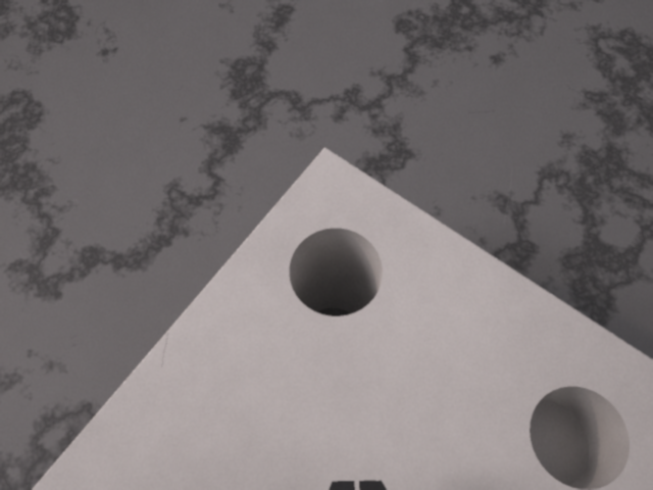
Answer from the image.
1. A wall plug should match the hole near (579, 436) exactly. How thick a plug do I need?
Approximately 2 cm
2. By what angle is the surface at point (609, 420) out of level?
Approximately 90 deg
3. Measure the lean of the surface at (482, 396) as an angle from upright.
Approximately 90 deg
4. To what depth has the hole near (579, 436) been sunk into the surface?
Approximately 2 cm
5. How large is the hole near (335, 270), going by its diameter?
Approximately 2 cm
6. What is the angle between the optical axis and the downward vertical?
Approximately 22 deg
